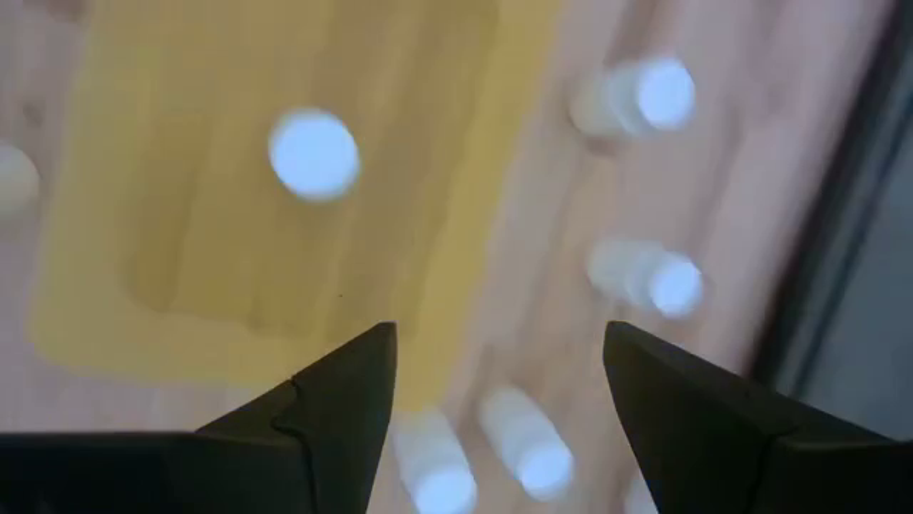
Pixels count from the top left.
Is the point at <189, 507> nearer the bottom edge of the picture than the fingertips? yes
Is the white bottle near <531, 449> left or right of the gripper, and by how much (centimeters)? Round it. 3 cm to the right
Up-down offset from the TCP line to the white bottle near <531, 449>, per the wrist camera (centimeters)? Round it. 14 cm down
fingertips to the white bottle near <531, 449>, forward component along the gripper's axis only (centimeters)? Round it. 12 cm
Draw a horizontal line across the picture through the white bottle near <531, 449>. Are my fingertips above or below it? above
